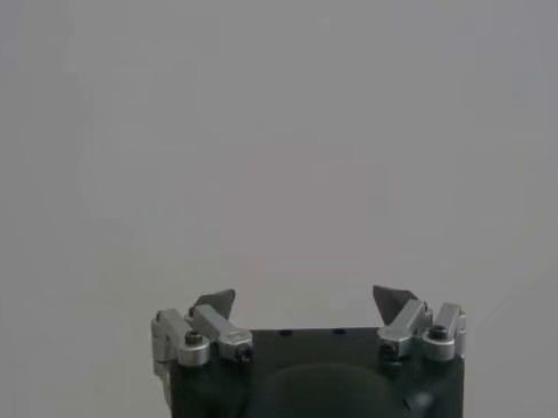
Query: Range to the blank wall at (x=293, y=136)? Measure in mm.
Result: about 430 mm
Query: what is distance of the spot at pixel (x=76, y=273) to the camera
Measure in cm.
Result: about 43.4 cm
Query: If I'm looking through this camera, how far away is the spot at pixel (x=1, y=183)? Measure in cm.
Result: about 44.9 cm
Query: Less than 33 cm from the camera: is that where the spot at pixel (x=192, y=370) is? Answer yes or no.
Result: yes
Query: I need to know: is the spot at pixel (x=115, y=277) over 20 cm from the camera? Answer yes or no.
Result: yes
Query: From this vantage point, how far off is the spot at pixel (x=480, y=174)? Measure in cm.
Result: about 42.5 cm
